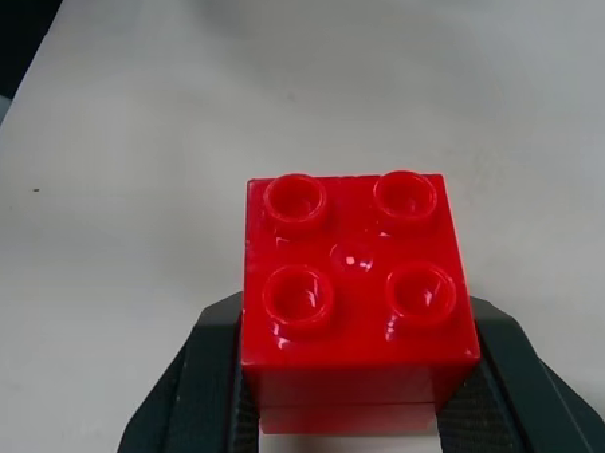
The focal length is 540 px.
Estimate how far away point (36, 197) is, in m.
0.133
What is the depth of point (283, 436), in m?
0.096
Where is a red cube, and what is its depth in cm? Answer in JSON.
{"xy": [358, 320], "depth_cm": 7.1}
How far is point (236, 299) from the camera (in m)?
0.087
